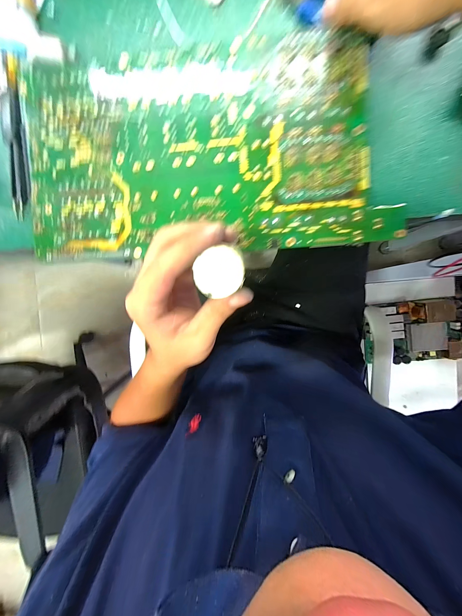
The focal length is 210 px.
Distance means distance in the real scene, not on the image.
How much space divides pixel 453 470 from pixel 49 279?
1.60 meters

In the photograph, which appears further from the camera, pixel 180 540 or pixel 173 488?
pixel 173 488

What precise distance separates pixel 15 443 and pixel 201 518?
1.820 ft

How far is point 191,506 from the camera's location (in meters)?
0.17

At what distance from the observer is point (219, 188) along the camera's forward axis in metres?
0.21

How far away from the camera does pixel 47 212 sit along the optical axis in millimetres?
223

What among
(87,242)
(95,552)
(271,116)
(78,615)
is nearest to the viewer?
(78,615)

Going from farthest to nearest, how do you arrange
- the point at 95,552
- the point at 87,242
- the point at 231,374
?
the point at 231,374, the point at 87,242, the point at 95,552

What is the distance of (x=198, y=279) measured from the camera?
0.427 feet

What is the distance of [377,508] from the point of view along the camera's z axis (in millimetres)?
141

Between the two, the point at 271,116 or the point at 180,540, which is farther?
the point at 271,116

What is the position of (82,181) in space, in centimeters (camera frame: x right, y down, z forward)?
(-15.4, -13.2, 21.8)

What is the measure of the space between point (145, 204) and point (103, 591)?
0.31 m

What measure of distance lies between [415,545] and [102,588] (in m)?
0.20

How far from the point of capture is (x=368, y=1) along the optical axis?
160mm

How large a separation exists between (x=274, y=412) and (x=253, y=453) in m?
0.05

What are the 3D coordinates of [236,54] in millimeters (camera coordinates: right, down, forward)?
(5, -241, 200)

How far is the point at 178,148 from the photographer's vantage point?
8.23 inches

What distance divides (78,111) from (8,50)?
14.5 cm

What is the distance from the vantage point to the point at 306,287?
43.1cm

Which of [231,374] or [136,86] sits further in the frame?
[231,374]

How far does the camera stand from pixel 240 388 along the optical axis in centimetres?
29.1

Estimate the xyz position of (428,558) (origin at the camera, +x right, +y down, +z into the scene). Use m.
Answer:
(0.115, 0.146, 0.122)
